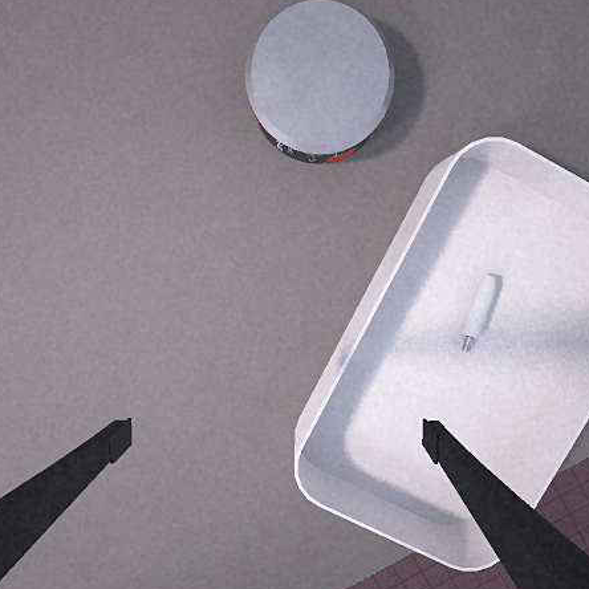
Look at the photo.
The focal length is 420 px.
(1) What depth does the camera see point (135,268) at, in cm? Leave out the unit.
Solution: 28.1
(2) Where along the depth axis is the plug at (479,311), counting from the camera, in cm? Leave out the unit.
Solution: 26.6
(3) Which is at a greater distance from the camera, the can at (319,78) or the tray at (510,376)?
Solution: tray
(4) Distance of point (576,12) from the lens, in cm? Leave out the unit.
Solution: 25.9
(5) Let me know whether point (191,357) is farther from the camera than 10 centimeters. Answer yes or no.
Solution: yes
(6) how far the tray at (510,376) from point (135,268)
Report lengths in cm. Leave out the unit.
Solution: 26.5
